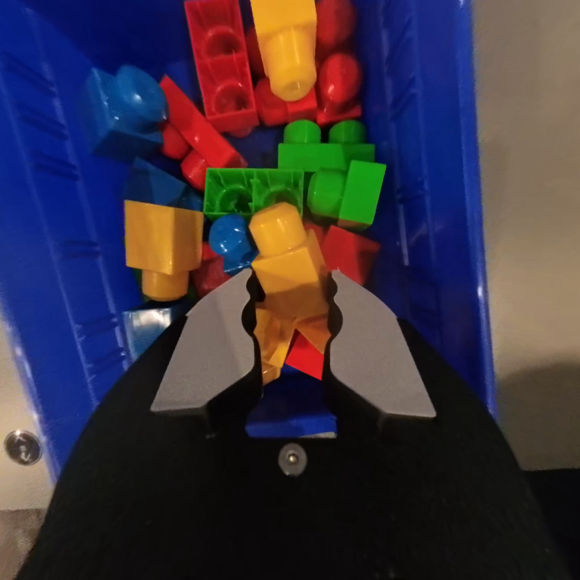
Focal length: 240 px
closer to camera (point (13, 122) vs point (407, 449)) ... point (407, 449)
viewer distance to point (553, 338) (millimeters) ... 208
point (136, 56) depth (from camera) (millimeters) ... 171
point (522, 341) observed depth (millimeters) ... 209
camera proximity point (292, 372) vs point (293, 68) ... point (293, 68)
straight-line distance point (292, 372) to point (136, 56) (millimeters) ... 266
